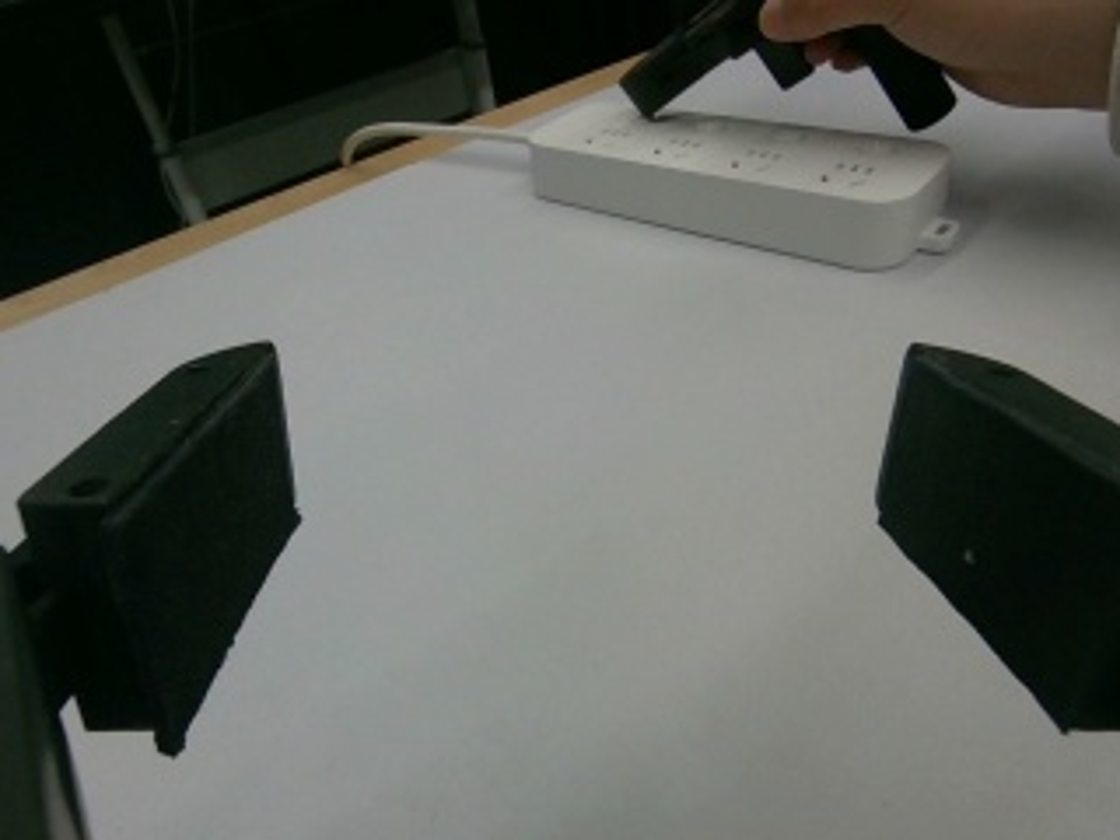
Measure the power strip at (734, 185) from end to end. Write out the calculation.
Real size ≈ 20.0 cm
Edges: (534, 162), (941, 210)
Size in pixels = sqrt((941 - 534)^2 + (210 - 162)^2) = 410 px
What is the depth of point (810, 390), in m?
0.266
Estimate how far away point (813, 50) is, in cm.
36.6
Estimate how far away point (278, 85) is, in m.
1.703
